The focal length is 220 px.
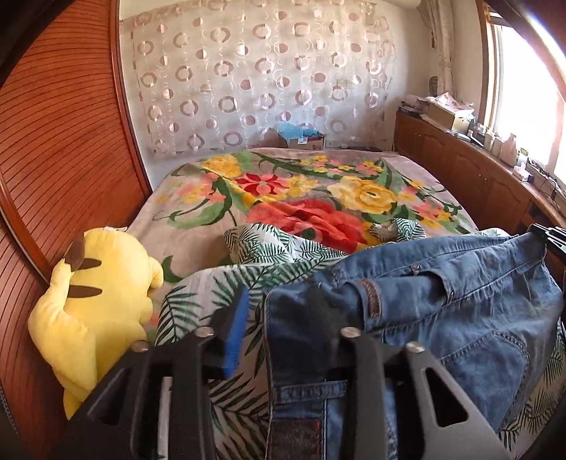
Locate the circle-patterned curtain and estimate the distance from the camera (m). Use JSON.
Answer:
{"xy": [255, 78], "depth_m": 1.360}

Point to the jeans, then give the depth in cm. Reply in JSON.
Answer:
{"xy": [442, 294], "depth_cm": 15.1}

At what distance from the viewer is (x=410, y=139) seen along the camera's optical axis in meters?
1.52

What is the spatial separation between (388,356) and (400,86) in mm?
2244

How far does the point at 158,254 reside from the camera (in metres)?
0.53

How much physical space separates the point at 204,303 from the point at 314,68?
1.85m

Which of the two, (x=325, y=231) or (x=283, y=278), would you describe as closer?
(x=283, y=278)

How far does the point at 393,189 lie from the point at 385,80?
132.3 cm

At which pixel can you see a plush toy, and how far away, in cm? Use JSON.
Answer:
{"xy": [96, 297], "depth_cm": 28.5}

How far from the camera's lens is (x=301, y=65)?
132.6 centimetres

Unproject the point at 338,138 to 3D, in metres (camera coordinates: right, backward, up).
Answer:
(0.536, -1.729, 0.871)

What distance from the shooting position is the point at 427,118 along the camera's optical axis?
4.216 feet

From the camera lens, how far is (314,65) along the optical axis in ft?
4.36

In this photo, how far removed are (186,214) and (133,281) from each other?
0.35 m

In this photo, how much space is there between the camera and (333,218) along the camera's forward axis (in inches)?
28.71

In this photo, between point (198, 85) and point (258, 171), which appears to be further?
point (198, 85)

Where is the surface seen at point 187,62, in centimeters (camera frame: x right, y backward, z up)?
(-69.3, -117.0, 134.6)

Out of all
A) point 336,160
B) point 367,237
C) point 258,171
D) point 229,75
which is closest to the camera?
point 367,237

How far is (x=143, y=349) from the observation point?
63 millimetres

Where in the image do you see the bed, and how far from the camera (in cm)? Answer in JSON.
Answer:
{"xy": [198, 198], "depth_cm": 76.3}

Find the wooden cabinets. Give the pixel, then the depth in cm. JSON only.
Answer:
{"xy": [460, 170], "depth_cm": 108.8}

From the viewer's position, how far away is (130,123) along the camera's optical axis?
0.71 meters
